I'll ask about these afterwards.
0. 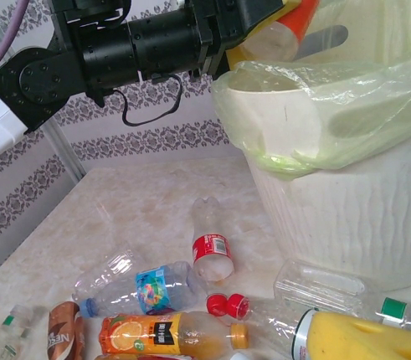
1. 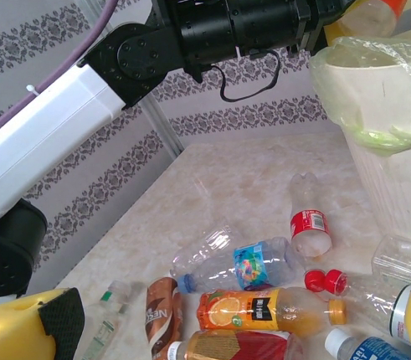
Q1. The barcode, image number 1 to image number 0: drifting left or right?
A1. left

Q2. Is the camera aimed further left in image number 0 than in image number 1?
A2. no

